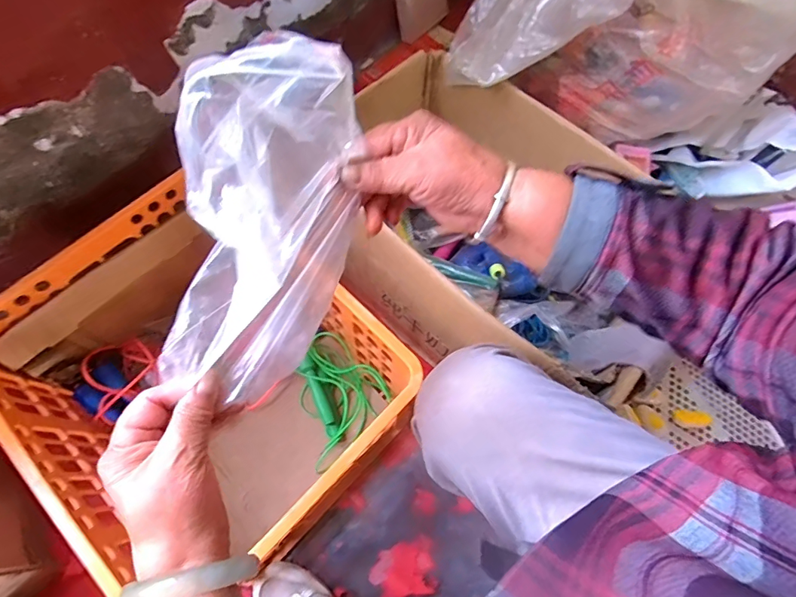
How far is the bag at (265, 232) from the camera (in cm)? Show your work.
Endpoints: (277, 30), (249, 403)
Actual size: about 24.7 cm
Apparent size = sqrt((277 - 249)^2 + (403 - 30)^2) = 374 px
Focal length: about 450 px
Distance from the camera = focal length * actual size / apparent size = 450 * 24.7 / 374 = 29.7 cm
